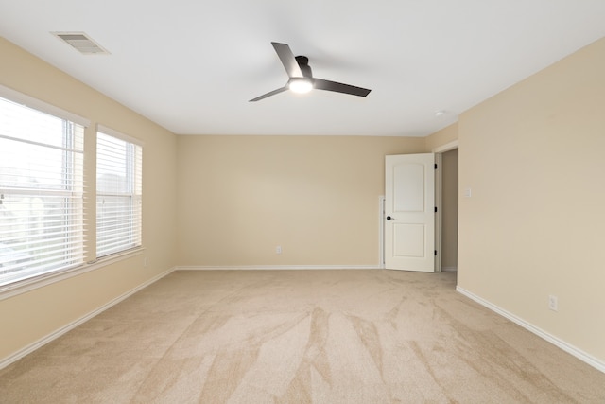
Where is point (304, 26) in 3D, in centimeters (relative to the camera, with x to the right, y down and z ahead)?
(2, -116, 177)

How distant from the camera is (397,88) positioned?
2.75m

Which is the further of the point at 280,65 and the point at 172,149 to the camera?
the point at 172,149

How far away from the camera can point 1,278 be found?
194 cm

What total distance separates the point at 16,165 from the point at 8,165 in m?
0.05

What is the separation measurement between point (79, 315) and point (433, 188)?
487cm

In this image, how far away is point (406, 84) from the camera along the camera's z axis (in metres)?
2.65

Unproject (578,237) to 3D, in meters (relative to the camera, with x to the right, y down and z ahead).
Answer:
(2.11, 0.28, 2.05)

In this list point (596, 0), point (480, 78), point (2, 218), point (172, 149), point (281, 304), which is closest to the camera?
point (596, 0)

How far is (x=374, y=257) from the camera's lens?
4738 mm

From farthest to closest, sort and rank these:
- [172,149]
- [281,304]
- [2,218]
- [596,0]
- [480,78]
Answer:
1. [172,149]
2. [281,304]
3. [480,78]
4. [2,218]
5. [596,0]

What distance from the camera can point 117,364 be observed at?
76.9 inches

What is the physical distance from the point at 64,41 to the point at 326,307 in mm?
3241

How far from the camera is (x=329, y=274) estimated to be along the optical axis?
4.35 meters

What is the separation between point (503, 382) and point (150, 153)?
4514 millimetres

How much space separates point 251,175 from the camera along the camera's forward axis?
4.69 meters

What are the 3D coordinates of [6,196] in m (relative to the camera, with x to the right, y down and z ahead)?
(-2.20, -0.04, 1.99)

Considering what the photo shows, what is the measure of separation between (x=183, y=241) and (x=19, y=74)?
10.2ft

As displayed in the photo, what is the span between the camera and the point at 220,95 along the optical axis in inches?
116

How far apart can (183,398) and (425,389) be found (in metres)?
1.50

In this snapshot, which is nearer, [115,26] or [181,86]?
[115,26]

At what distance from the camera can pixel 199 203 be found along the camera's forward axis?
15.3 ft

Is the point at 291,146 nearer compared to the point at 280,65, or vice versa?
the point at 280,65
